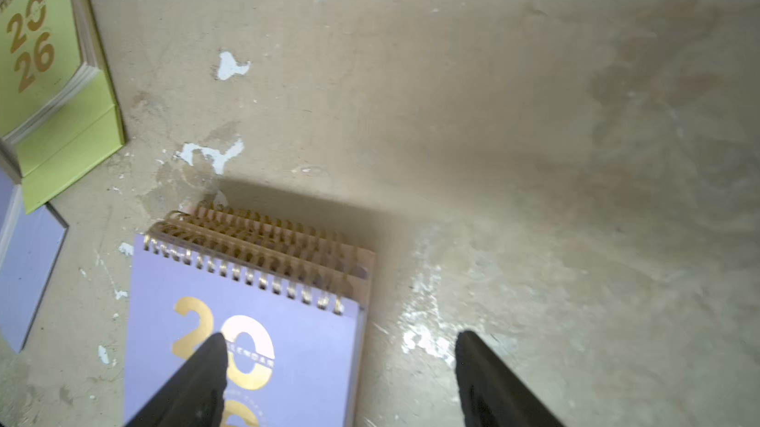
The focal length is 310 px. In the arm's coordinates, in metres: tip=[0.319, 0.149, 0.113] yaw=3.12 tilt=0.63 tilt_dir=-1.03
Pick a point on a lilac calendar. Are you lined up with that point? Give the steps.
Lilac calendar: pixel (291, 342)
Where the gripper would land if lowered straight down: (402, 273)
Error right in the picture ≈ -0.047 m
Error up in the picture ≈ -0.026 m
Picture right, in the arm's axes = (cos(yaw), sin(yaw)) = (cos(3.12), sin(3.12)) = (-1.000, 0.022)
Picture up, in the arm's axes = (-sin(yaw), cos(yaw)) = (-0.022, -1.000)
Move = error right × picture right + error up × picture up = -0.047 × (-1.000, 0.022) + (-0.026) × (-0.022, -1.000) = (0.048, 0.025) m
New position = tip + move = (0.319, 0.149) + (0.048, 0.025) = (0.367, 0.174) m
Length of the move = √(0.048² + 0.025²) = 0.054 m
Lined up (within 0.02 m)? 0.054 ≥ 0.02, so no
